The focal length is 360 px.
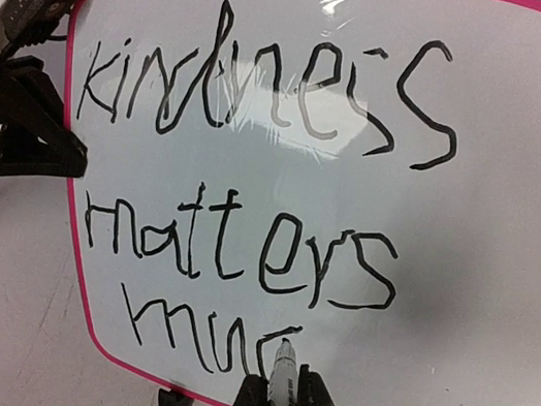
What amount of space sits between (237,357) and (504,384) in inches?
6.68

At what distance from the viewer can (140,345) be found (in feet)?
0.793

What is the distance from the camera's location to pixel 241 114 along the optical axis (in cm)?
17.1

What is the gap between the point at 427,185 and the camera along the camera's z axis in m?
0.151

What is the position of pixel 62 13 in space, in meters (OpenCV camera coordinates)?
(-0.135, -0.123, 0.182)

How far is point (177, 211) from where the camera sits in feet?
0.649

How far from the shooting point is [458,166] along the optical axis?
14.4cm

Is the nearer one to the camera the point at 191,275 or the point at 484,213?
the point at 484,213

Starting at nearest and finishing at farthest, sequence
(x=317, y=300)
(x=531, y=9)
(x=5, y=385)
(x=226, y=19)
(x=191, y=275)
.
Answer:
(x=531, y=9), (x=226, y=19), (x=317, y=300), (x=191, y=275), (x=5, y=385)

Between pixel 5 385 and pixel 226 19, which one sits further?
pixel 5 385

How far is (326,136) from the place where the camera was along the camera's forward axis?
161mm

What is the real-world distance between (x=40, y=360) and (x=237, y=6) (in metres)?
0.355

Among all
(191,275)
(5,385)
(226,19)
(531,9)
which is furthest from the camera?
(5,385)

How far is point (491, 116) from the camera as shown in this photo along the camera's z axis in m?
0.131

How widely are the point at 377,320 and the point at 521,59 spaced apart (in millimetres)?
147

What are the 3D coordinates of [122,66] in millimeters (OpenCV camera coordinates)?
(-86, -79, 184)

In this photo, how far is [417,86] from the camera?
0.141 m

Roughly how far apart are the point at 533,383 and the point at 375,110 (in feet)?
0.619

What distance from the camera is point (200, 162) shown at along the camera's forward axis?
0.606ft

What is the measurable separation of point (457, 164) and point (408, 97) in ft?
0.122

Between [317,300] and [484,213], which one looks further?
[317,300]

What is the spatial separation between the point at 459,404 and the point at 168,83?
0.255m

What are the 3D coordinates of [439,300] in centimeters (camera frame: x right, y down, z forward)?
(8.6, 4.9, 16.3)
